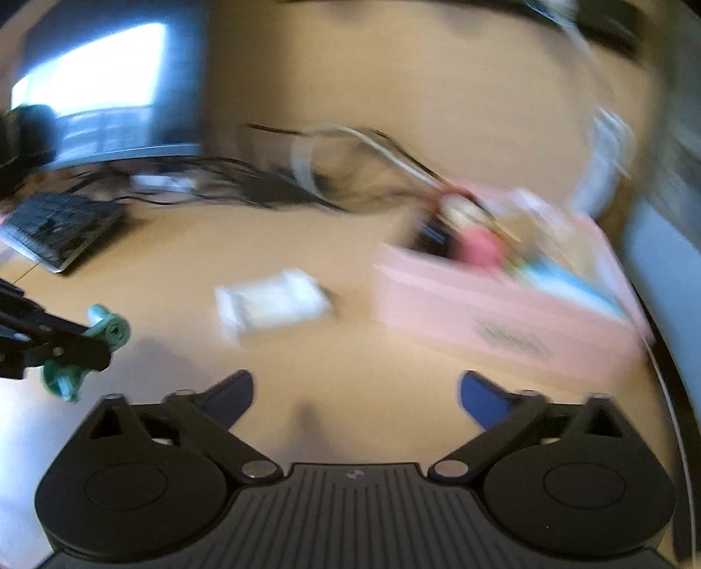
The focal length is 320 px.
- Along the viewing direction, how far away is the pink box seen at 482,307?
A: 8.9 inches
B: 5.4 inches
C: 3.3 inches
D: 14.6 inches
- A
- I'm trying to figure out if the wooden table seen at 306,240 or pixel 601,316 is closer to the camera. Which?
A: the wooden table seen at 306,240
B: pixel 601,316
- B
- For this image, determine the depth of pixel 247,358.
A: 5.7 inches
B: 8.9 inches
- B
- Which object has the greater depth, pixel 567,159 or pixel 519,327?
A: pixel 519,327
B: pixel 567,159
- B
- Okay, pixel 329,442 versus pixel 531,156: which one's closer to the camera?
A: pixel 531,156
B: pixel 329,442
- B
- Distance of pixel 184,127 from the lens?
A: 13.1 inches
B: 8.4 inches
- A
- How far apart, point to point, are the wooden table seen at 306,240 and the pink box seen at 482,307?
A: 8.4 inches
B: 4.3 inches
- A
